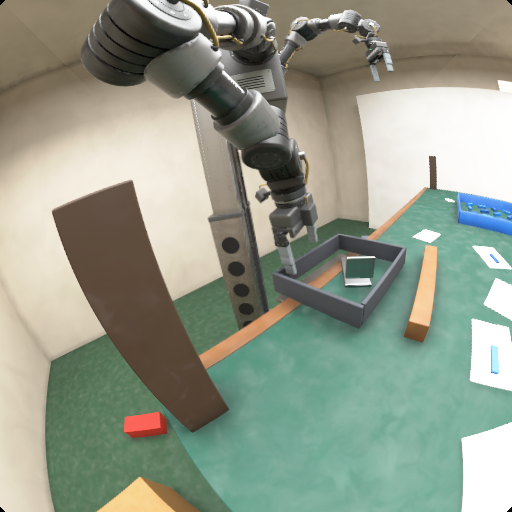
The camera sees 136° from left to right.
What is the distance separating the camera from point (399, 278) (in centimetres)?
41.0

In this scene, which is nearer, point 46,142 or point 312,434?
point 312,434

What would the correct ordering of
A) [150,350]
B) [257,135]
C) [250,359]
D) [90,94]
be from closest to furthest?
[150,350]
[257,135]
[250,359]
[90,94]

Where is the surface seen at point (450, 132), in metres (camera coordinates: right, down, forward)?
(2.167, -1.376, 1.417)

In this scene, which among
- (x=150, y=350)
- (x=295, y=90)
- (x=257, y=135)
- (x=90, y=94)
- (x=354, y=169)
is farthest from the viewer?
(x=354, y=169)

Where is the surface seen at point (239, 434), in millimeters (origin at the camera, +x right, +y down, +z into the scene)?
(-19, 210, 193)

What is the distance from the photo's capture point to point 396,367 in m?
0.227

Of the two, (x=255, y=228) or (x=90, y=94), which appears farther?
(x=255, y=228)

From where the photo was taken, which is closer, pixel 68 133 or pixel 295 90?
pixel 68 133

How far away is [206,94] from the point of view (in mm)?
187

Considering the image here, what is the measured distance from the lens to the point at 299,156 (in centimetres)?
34.7

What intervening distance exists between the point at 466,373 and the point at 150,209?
200.0 cm

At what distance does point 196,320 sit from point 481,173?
330.0cm

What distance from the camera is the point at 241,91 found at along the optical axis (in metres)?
0.206

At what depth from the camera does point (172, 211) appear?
179.9 cm

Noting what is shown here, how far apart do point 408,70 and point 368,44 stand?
2.499m

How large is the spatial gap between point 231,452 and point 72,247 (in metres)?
0.253

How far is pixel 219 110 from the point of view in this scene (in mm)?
213

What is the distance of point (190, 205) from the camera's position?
6.215 ft

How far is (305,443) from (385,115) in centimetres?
307.1

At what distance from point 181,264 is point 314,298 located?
5.885 ft

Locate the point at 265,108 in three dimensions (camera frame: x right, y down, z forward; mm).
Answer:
(12, -184, 226)

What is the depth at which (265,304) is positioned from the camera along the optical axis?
973 mm
